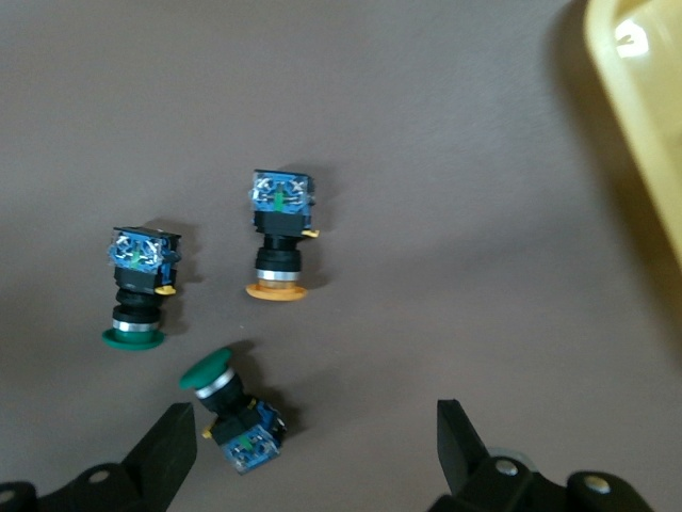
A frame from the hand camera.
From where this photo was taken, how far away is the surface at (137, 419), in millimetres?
309 millimetres

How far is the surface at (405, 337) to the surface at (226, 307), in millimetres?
126 millimetres

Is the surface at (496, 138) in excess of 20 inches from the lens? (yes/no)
no

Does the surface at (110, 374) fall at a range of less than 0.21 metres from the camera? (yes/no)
no

